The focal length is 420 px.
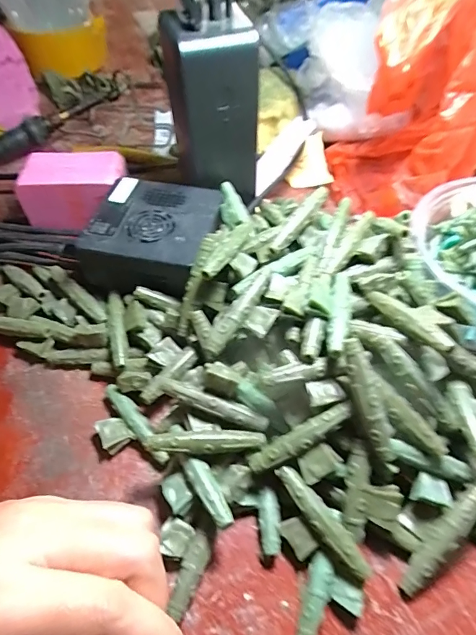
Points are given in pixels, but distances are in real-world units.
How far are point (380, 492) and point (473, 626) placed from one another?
0.068m

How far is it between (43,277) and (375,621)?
0.888 ft

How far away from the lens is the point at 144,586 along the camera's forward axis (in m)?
0.157

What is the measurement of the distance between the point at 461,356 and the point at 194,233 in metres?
0.164

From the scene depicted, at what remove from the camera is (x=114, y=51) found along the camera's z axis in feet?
1.747

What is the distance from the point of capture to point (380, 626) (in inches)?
6.99

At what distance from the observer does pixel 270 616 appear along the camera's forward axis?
180mm

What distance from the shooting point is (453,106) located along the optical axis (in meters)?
0.263

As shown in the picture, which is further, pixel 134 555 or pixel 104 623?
pixel 134 555

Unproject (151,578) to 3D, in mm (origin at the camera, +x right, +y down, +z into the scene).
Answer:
(-33, 101, 159)

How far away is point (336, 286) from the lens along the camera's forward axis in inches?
8.81

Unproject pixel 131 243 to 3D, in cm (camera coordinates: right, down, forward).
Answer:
(-6.3, -4.3, 25.1)

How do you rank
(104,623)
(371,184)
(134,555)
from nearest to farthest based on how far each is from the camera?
(104,623) → (134,555) → (371,184)

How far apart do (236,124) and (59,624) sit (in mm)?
271

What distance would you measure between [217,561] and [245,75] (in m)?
0.260

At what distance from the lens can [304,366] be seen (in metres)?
0.200

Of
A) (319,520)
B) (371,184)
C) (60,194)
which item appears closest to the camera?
(319,520)

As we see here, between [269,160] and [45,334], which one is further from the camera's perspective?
[269,160]

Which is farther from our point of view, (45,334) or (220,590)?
(45,334)

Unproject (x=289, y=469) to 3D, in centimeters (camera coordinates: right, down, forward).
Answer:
(2.4, 7.1, 19.5)

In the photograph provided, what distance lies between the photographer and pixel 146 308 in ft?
0.843

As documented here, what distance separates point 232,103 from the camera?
26.0 cm

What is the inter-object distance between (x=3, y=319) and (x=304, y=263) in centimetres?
18.7
